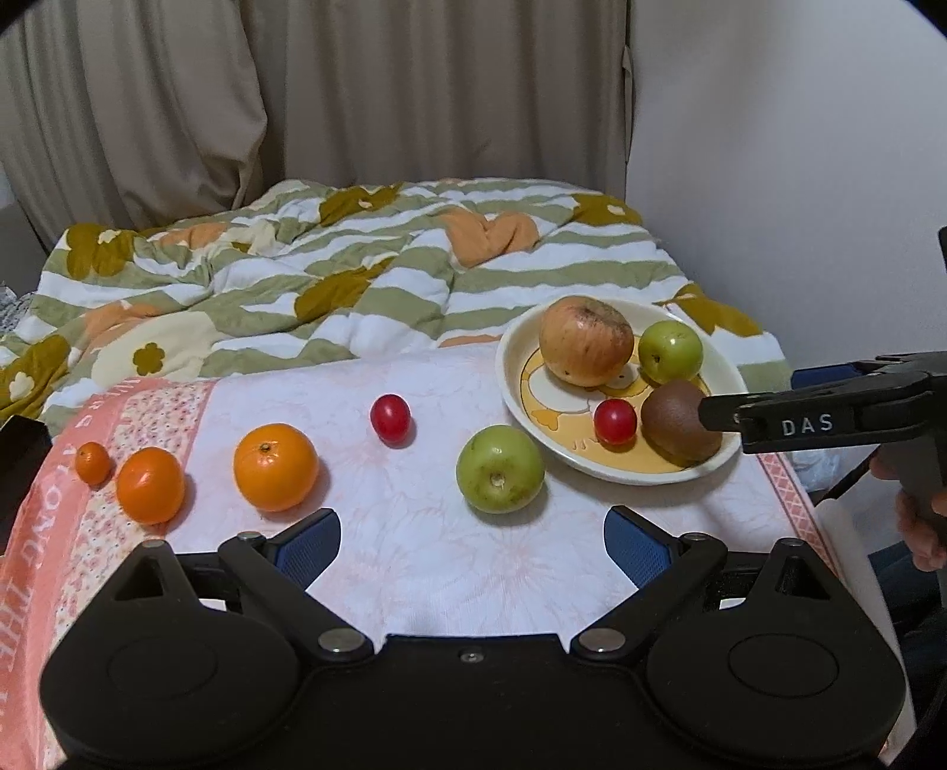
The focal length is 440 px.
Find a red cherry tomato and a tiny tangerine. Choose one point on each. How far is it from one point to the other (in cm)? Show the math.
Red cherry tomato: pixel (616, 420), depth ≈ 29.3 cm
Tiny tangerine: pixel (93, 464), depth ≈ 27.2 cm
Offset across the image ≈ 42.4 cm
Depth offset = 29.3 − 27.2 = 2.1 cm
Straight-line distance = √(offset across the image² + depth offset²) = √(42.4² + 2.1²) = 42.5 cm
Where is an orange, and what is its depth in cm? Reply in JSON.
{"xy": [274, 461], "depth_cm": 25.4}
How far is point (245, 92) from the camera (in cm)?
87.3
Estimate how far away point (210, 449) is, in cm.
31.3
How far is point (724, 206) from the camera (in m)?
0.813
